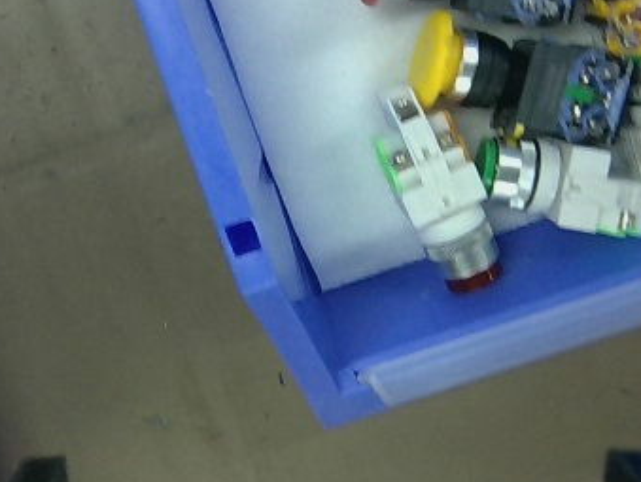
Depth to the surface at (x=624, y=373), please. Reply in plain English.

The camera is separated from the surface at (x=624, y=373) by 41.8 centimetres.

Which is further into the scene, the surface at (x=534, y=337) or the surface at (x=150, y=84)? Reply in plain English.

Seen from the camera, of the surface at (x=534, y=337) and the surface at (x=150, y=84) the further one is the surface at (x=150, y=84).

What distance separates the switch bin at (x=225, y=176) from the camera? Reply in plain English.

Relative to the camera, the switch bin at (x=225, y=176) sits at a depth of 25.3 centimetres.

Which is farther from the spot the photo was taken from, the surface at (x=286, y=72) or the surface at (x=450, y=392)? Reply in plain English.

Of the surface at (x=286, y=72) and the surface at (x=450, y=392), the one farther from the camera is the surface at (x=450, y=392).

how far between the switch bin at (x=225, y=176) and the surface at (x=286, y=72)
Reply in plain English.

The distance separating the switch bin at (x=225, y=176) and the surface at (x=286, y=72) is roughly 11.4 centimetres.

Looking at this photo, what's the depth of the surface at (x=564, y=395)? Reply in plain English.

The camera sees the surface at (x=564, y=395) at a depth of 41.9 centimetres.

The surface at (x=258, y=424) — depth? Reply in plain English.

Seen from the camera, the surface at (x=258, y=424) lies at a depth of 41.7 centimetres.

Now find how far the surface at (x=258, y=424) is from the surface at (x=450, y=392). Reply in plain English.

A straight line from the surface at (x=450, y=392) to the surface at (x=258, y=424) would be 9.1 centimetres long.

